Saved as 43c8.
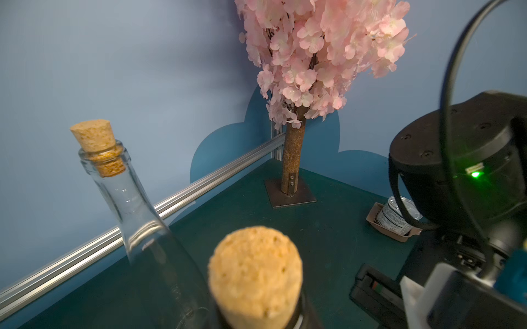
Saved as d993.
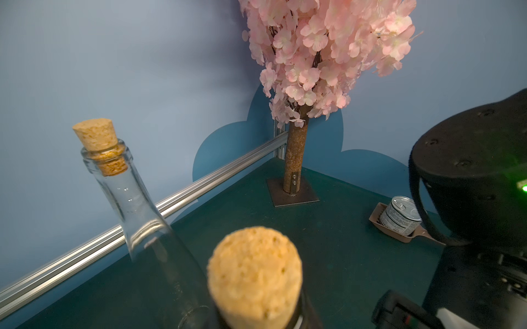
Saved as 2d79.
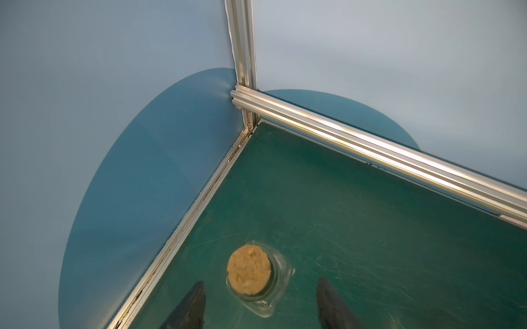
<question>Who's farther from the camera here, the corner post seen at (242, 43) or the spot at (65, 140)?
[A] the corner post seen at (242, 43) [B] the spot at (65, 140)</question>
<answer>A</answer>
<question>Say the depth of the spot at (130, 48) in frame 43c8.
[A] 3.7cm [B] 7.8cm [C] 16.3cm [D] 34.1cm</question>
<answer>D</answer>
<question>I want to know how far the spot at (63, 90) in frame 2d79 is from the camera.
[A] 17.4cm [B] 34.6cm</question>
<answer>A</answer>
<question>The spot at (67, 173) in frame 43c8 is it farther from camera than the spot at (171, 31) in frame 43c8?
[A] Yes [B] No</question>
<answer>B</answer>
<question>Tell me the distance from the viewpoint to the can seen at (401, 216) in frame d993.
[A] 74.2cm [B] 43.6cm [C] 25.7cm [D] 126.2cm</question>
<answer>B</answer>
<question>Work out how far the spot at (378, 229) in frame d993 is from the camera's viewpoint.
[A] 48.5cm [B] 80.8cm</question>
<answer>A</answer>
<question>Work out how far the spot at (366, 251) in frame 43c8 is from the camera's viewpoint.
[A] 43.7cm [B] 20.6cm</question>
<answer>A</answer>
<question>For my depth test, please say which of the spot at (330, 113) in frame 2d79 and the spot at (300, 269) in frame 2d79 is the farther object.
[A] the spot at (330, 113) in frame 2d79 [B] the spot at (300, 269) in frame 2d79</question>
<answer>A</answer>
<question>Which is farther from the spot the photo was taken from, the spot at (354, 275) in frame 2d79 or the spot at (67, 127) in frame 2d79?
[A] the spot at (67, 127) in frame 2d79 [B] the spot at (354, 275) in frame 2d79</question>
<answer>B</answer>
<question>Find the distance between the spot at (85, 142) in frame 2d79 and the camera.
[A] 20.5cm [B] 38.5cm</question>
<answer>A</answer>
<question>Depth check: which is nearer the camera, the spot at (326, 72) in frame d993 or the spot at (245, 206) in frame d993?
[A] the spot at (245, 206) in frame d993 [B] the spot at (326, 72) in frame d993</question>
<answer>B</answer>
